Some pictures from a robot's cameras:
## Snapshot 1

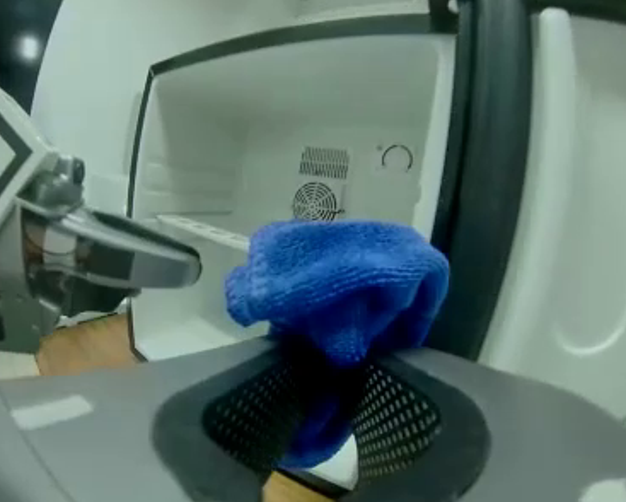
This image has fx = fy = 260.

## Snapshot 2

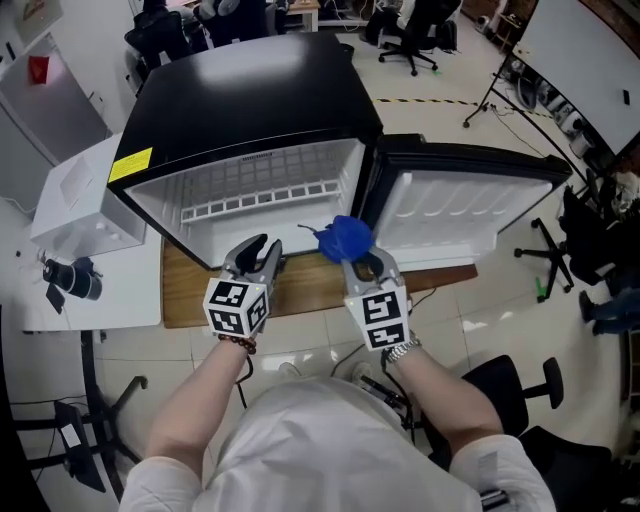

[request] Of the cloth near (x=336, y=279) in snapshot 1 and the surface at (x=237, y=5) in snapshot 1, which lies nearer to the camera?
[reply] the cloth near (x=336, y=279) in snapshot 1
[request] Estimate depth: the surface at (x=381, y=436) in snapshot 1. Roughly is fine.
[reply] 82 mm
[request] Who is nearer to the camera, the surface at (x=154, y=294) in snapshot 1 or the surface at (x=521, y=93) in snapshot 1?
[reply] the surface at (x=521, y=93) in snapshot 1
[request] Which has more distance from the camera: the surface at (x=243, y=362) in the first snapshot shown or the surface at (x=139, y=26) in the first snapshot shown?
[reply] the surface at (x=139, y=26) in the first snapshot shown
